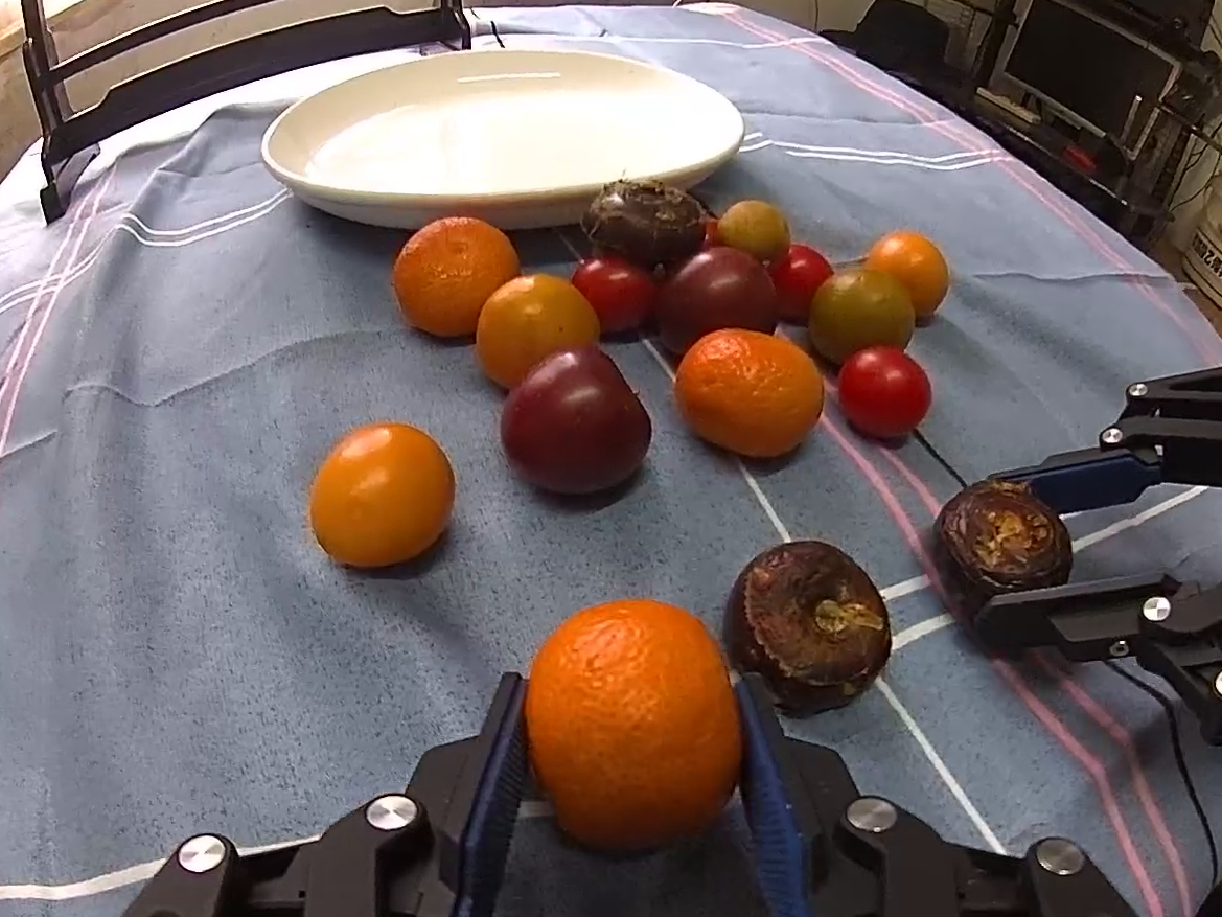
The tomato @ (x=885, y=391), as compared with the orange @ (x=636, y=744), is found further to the right in the image.
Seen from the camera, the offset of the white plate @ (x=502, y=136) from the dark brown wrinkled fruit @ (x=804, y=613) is 11.1 centimeters left, 24.3 centimeters up and 16.8 centimeters forward.
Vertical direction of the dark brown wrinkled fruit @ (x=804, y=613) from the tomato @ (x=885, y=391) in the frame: down
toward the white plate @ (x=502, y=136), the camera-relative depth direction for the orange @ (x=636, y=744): farther
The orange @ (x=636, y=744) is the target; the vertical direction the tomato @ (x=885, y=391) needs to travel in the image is down.
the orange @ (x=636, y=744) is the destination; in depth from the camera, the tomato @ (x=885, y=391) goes closer
